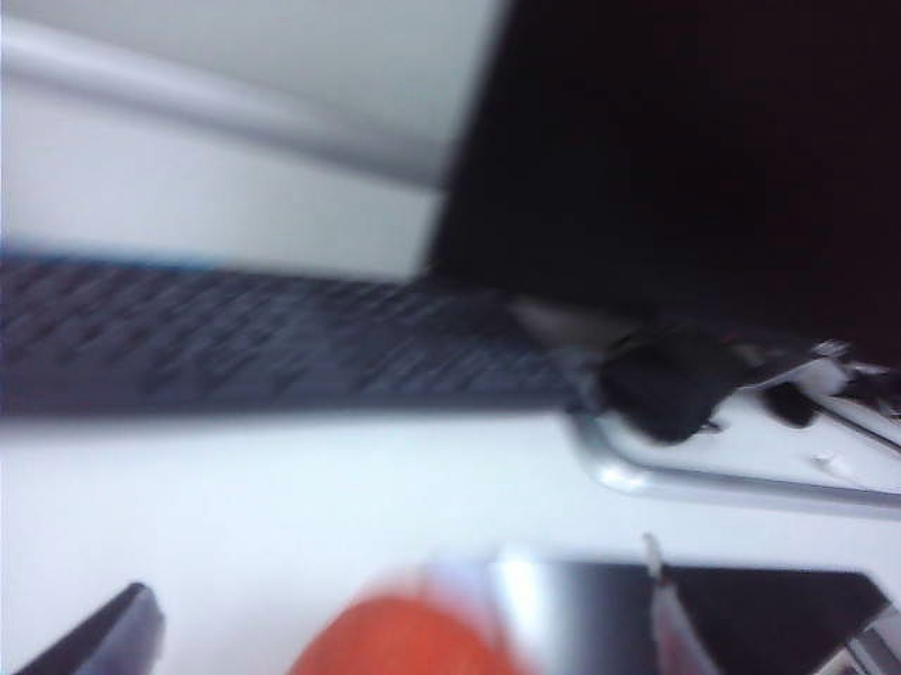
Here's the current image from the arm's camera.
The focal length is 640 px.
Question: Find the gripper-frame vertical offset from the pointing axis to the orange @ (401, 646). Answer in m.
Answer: 0.067 metres down

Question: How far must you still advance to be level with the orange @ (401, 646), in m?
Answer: 0.039 metres

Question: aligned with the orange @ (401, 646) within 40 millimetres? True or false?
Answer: False

